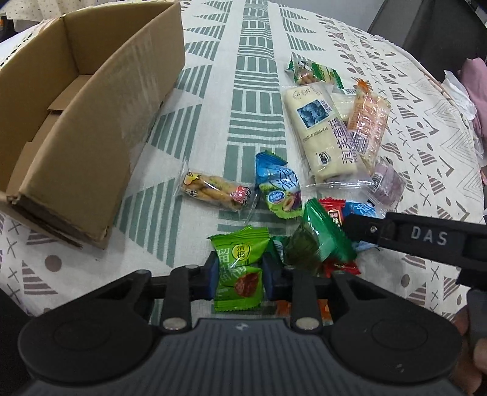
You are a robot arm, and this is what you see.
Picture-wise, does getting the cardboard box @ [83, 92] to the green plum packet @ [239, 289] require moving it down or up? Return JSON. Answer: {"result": "down"}
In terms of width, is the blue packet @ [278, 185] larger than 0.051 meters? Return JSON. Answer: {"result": false}
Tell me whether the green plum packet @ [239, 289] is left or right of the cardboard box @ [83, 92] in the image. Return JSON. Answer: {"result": "right"}
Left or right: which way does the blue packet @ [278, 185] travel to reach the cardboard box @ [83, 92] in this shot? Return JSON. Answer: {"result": "left"}
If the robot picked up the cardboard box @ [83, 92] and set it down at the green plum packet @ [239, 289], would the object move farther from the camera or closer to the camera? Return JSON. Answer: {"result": "farther"}
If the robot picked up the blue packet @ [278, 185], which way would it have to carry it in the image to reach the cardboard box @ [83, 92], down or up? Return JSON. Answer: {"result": "up"}
